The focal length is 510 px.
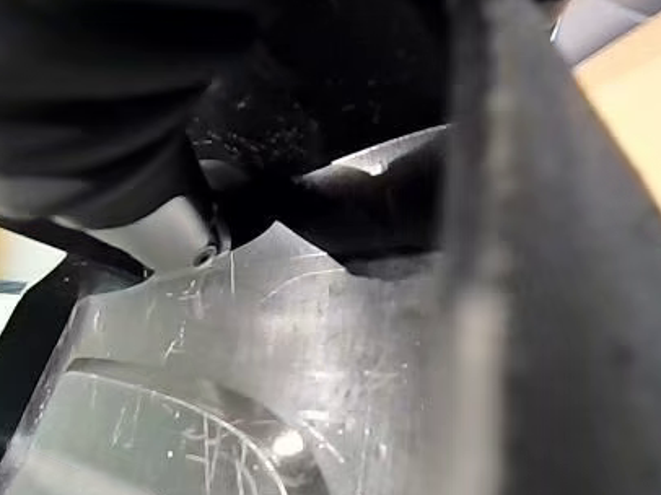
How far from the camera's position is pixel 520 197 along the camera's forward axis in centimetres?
6.0

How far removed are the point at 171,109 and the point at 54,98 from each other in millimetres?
14

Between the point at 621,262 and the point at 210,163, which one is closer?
the point at 621,262

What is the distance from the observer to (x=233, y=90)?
0.10 meters

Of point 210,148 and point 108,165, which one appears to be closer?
point 108,165

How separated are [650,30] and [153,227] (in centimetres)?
36.6

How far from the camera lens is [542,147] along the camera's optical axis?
63mm

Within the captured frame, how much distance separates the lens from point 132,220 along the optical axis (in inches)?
3.73

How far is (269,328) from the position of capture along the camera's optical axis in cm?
14.2

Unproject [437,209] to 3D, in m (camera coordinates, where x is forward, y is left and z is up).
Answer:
(0.110, -0.023, 0.008)

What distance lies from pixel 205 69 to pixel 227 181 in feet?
0.21

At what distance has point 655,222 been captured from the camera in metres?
0.07

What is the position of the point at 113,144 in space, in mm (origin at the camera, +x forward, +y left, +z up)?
(68, 28, 13)

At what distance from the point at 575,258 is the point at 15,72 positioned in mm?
65

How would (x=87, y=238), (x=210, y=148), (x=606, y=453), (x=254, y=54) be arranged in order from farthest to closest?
(x=87, y=238) → (x=210, y=148) → (x=254, y=54) → (x=606, y=453)

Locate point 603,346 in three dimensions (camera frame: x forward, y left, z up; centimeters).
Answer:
(5.9, -3.3, -1.2)

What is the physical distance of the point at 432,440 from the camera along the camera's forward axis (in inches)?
4.12

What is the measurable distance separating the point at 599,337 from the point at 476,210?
0.069 ft

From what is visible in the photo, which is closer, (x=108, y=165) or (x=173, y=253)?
(x=108, y=165)

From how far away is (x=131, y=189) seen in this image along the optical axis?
0.272 ft

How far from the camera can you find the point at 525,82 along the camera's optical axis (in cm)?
6.3

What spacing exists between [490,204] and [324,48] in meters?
0.04

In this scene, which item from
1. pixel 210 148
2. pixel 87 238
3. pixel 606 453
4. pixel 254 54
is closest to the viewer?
pixel 606 453
